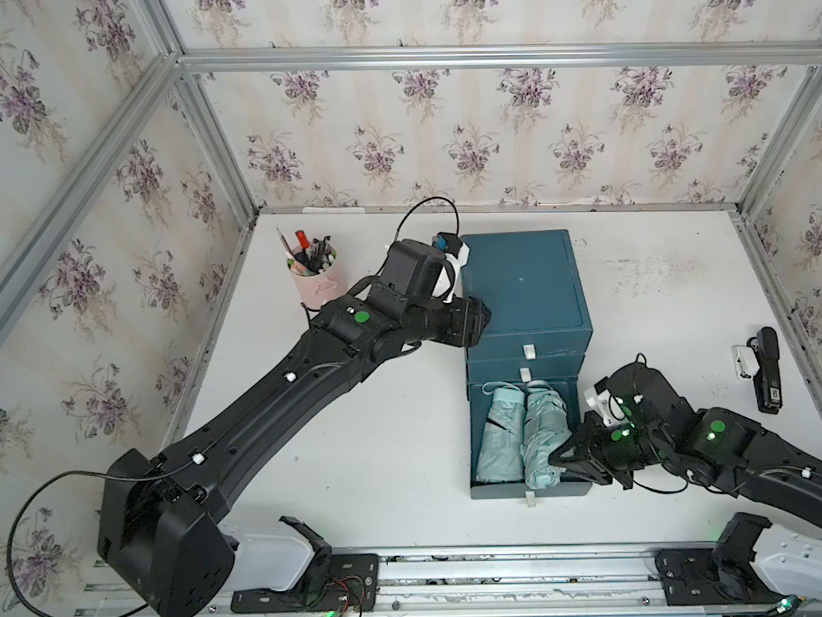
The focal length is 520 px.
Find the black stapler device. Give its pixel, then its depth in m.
(768, 383), 0.914 m
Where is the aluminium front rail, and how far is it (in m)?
(594, 583), 0.763 m
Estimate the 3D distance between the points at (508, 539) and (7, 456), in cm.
66.2
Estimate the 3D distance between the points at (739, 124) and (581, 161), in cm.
33.4
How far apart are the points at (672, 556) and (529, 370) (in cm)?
33.4
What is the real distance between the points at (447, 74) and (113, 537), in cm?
87.4
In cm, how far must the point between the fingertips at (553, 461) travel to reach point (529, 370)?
14.1
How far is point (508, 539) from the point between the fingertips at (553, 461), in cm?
14.3
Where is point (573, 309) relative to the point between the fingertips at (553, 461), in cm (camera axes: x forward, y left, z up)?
2.4, -3.4, 21.9
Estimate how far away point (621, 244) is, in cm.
118.0
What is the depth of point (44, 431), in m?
0.678
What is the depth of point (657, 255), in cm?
114.2
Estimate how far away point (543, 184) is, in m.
1.242
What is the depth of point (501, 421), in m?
0.866
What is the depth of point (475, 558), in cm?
77.7
